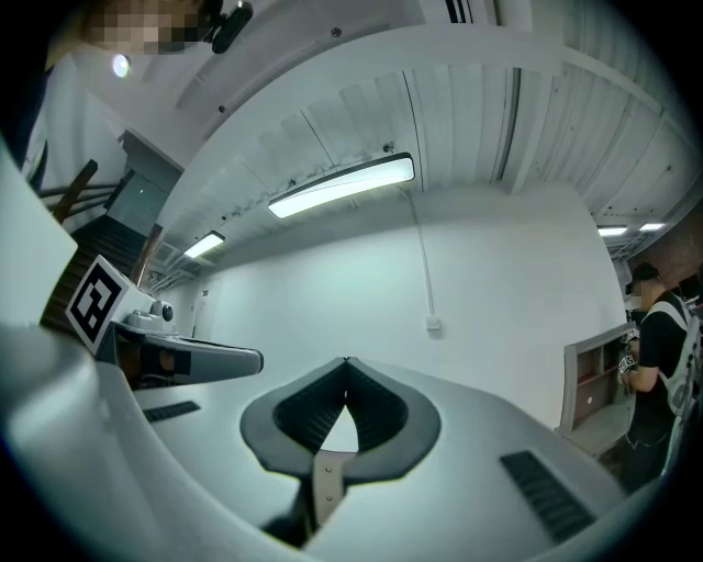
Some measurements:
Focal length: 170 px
In the real scene, the surface at x=214, y=187 and the surface at x=462, y=256 are separated by 2.54 metres, point to point.
Judging by eye, the surface at x=253, y=253 is 2.30 metres from the camera.
From the lens, the surface at x=214, y=187 is about 1.39 metres away.
Depth comparison of the surface at x=354, y=229 and the surface at x=430, y=287: the farther is the surface at x=354, y=229.
Measured from the camera, the surface at x=291, y=237 is 2.03 metres away.
